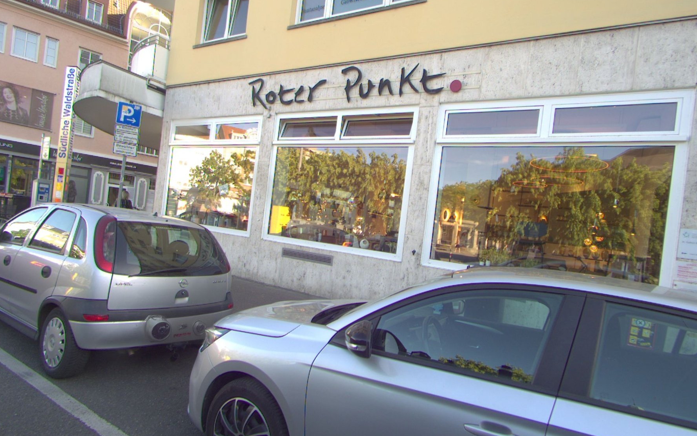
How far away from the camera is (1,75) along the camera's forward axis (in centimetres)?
2156

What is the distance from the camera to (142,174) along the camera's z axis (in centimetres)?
2574

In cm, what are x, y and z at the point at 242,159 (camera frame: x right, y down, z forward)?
(-429, -226, 1575)

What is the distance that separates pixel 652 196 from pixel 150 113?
1162cm

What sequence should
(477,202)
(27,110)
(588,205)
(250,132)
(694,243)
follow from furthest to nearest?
1. (27,110)
2. (588,205)
3. (250,132)
4. (477,202)
5. (694,243)

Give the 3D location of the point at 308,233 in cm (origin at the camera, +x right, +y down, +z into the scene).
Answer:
(-98, 37, 963)

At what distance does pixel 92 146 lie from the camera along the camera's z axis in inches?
951

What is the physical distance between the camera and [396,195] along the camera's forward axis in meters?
24.7

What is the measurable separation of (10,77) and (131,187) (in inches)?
315

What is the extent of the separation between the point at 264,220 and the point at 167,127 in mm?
4223

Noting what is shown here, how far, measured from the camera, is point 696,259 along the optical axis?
460 cm

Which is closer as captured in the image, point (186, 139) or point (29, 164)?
point (186, 139)

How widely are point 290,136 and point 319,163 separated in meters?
8.48

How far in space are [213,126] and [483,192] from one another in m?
7.53

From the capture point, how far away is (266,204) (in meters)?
8.21

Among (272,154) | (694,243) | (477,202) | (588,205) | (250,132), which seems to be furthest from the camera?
(588,205)

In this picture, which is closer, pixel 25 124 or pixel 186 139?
pixel 186 139

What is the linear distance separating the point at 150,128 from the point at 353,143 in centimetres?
787

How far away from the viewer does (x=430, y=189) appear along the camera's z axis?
21.0ft

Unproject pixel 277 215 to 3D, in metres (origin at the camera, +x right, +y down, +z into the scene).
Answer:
(-1.55, -0.05, 8.55)

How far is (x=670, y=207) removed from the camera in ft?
19.1

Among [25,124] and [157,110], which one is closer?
[157,110]

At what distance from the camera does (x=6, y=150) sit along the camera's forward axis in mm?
21680
